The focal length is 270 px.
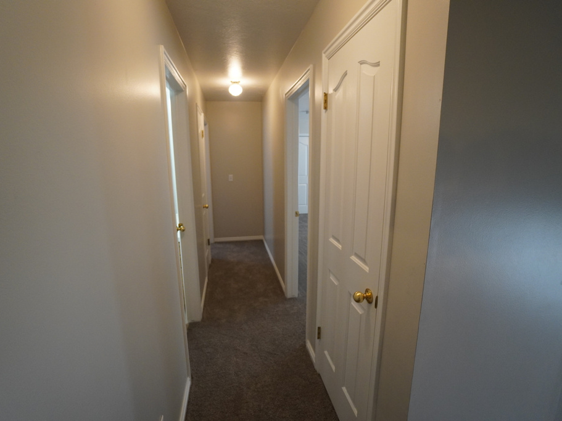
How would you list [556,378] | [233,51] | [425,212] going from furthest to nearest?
[233,51] → [556,378] → [425,212]

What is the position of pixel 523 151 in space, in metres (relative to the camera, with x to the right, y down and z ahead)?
(0.76, -0.18, 0.86)

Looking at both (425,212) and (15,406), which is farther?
(425,212)

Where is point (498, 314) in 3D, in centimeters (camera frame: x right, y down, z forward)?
(75, 36, 96)

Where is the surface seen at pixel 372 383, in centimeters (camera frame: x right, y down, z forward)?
(39, 73, 115)

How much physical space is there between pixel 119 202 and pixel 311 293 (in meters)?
1.52

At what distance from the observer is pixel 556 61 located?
839 millimetres

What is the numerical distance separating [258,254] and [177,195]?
2172 mm

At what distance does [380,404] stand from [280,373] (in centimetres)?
97

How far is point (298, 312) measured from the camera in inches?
104

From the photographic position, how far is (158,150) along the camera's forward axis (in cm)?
131

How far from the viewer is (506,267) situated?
3.05ft

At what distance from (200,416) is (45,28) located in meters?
1.90

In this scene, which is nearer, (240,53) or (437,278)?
(437,278)

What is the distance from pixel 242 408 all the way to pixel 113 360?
3.96 ft

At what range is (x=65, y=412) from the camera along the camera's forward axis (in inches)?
21.1

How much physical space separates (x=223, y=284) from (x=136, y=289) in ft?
7.72

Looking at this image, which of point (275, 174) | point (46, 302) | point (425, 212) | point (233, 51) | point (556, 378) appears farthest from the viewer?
point (275, 174)

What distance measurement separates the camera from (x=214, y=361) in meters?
2.03

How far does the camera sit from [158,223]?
1258 millimetres

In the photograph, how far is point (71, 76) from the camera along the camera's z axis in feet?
1.94

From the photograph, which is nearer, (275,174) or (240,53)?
(240,53)

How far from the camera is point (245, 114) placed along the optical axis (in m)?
4.42
